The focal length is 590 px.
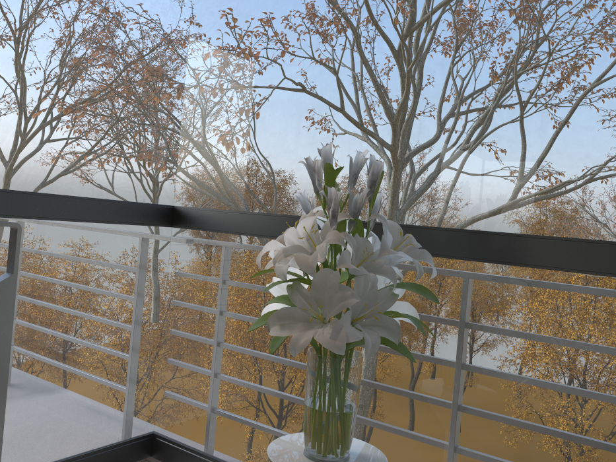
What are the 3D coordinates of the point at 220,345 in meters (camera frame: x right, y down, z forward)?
(-1.03, 1.35, 6.92)

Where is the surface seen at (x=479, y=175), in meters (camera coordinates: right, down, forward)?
(4.92, -1.60, 16.75)

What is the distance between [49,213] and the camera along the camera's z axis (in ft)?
6.75

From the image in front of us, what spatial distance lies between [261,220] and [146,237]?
5.68 m

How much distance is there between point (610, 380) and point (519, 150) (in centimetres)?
4621

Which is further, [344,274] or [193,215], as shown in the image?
[193,215]

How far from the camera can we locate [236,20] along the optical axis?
10302 mm

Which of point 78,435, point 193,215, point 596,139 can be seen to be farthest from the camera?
point 78,435

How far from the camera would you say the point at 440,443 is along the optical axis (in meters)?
5.14

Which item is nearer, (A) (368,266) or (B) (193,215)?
(A) (368,266)

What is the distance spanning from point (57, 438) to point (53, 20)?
434cm

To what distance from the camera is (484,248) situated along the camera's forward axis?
1733 mm

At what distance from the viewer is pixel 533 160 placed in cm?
347

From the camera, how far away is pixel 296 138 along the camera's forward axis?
15.2ft

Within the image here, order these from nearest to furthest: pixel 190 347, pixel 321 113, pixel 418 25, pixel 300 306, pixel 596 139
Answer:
pixel 300 306 < pixel 596 139 < pixel 321 113 < pixel 418 25 < pixel 190 347

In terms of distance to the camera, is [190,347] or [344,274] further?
[190,347]

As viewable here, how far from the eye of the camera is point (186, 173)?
15.2 metres

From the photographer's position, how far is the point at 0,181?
13.5 feet

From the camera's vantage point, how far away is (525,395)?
48.8 m

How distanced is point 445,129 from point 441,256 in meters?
17.5

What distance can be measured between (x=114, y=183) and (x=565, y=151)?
3411 mm

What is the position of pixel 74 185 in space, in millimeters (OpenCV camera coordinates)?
(-1828, -359, 4573)

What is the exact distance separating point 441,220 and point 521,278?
872 centimetres
